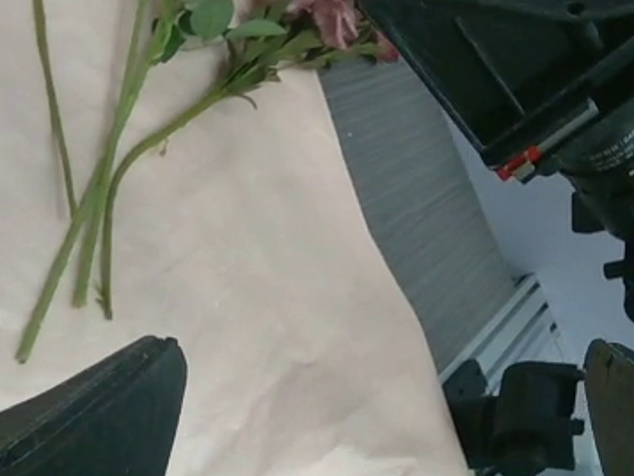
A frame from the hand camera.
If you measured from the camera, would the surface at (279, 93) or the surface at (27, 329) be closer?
the surface at (27, 329)
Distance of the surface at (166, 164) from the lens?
0.505 m
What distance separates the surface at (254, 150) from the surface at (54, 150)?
0.166 m
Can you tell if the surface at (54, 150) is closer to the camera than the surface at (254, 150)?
yes
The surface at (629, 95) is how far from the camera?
0.266 m
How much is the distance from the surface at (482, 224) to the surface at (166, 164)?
0.427 m
